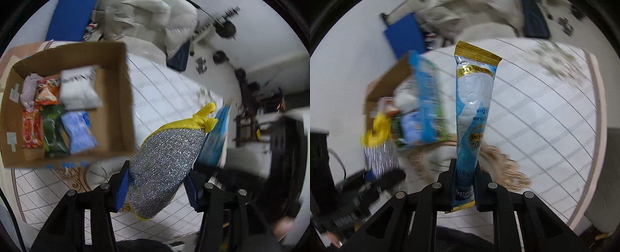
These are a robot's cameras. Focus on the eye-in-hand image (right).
[request] Depth order question: does the spot at column 391, row 113 come after the spot at column 540, row 144 going away from the camera? Answer yes or no.
[reply] yes
[request] Say the depth of the spot at column 424, row 82. Round it.
[reply] 11 in
[request] Report the point-to-point distance between the spot at column 452, row 139 and the spot at column 533, row 44. Round it.
[reply] 15 in
[request] The spot at column 533, row 44 — depth? Round it.
[reply] 9 in
[request] Which is the far one, the spot at column 448, row 142 or the spot at column 536, row 105?
[reply] the spot at column 448, row 142
[request] Distance of the spot at column 452, row 139 from camera < 30 in? Answer yes or no.
[reply] yes
[request] Now find how far the spot at column 540, row 144 is from the spot at column 391, row 113. Round it.
[reply] 19 in
